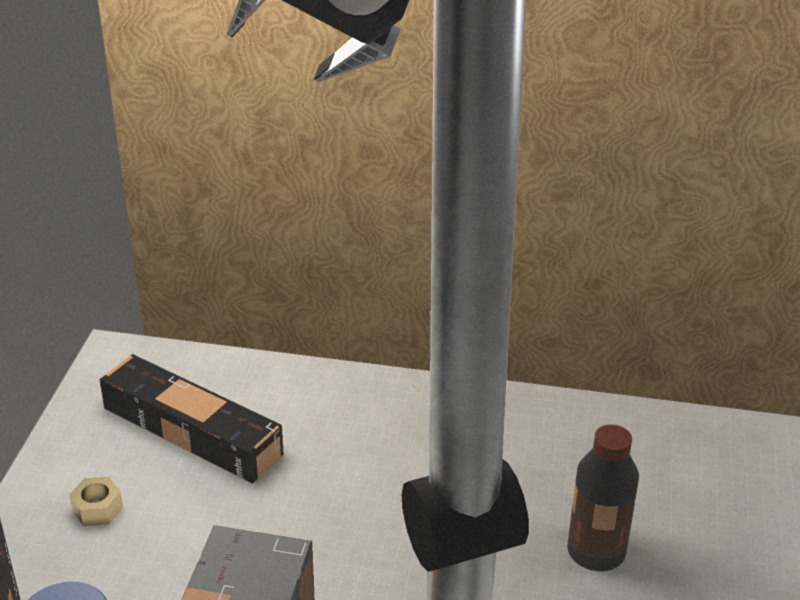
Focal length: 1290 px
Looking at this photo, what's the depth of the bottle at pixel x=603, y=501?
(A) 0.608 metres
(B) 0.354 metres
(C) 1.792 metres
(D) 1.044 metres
D
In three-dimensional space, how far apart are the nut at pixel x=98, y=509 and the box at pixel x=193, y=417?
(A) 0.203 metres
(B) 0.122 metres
B
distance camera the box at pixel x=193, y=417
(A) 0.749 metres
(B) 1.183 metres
B
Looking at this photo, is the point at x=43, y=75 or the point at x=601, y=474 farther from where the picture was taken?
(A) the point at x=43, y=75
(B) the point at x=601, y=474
A
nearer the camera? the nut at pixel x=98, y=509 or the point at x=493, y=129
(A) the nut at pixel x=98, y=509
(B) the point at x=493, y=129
B
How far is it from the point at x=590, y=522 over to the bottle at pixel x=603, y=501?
0.029 metres
